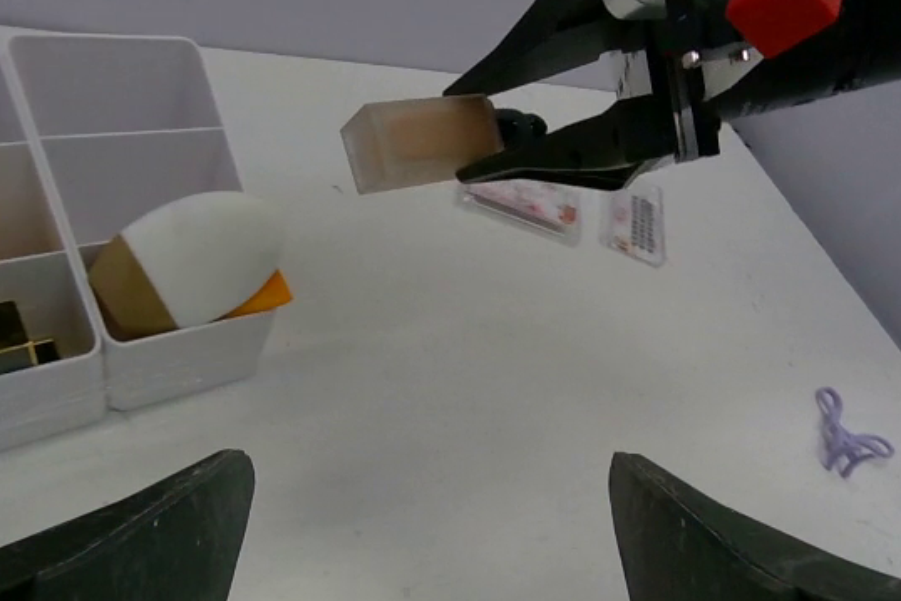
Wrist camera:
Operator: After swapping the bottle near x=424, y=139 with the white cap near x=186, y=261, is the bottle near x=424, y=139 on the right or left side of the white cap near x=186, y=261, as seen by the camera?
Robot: Left.
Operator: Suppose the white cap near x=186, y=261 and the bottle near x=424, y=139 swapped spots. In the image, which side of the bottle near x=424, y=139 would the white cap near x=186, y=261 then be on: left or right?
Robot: Right.
